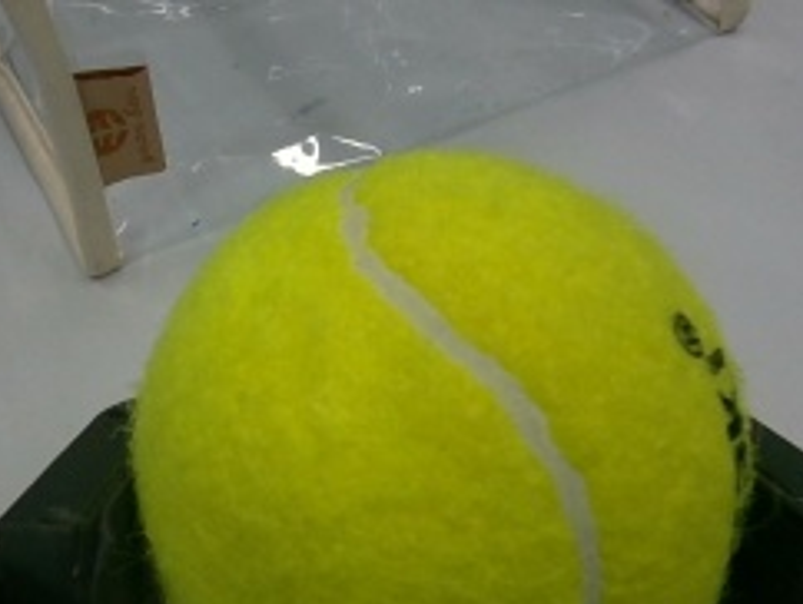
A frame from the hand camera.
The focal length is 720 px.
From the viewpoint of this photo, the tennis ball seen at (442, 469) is 5.4 centimeters away.
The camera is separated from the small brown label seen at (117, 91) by 17.0 centimeters.
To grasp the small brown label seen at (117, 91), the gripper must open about 1.6 centimeters.
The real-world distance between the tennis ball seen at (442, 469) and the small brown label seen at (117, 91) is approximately 15.4 centimeters.
